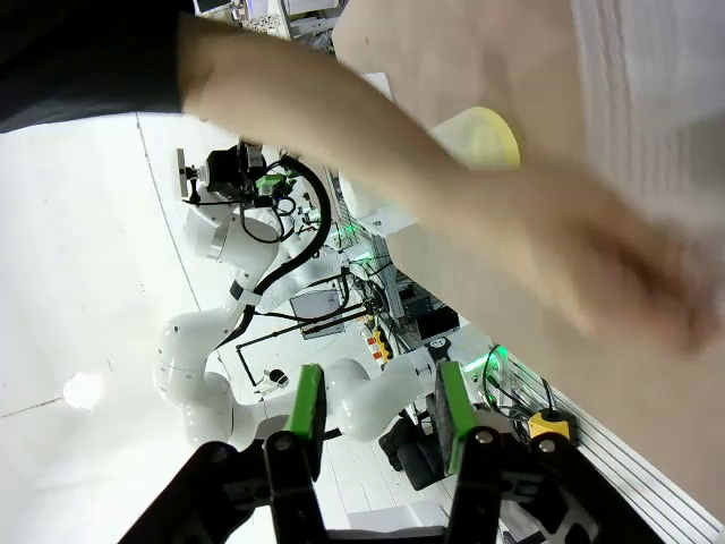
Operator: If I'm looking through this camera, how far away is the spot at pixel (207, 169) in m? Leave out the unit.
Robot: 0.57
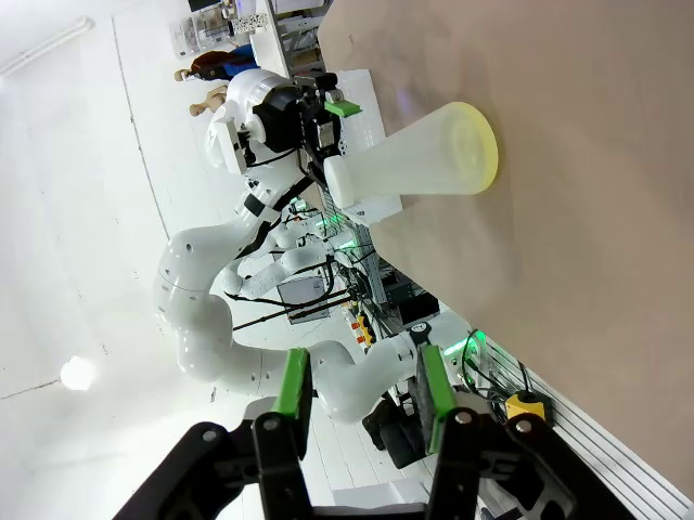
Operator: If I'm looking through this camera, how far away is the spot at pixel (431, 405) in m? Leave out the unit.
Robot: 0.11
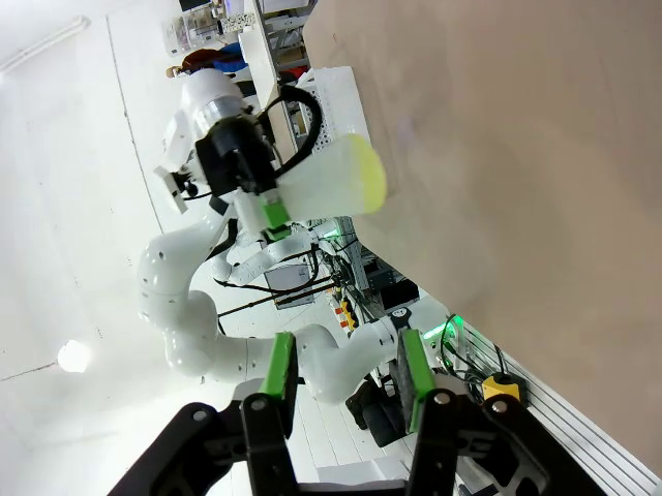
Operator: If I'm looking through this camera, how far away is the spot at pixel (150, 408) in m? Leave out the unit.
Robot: 3.93
